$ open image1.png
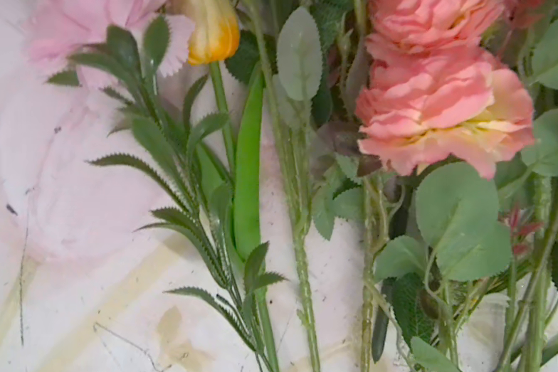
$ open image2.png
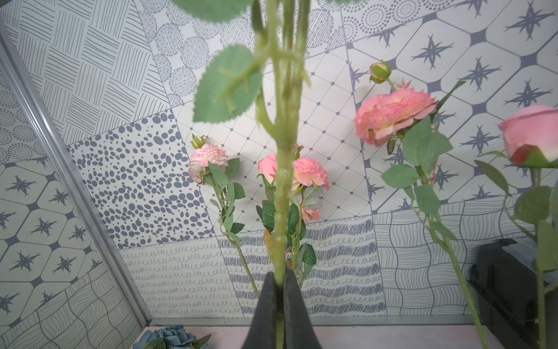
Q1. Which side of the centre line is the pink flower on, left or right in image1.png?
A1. right

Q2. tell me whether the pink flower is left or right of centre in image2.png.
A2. right

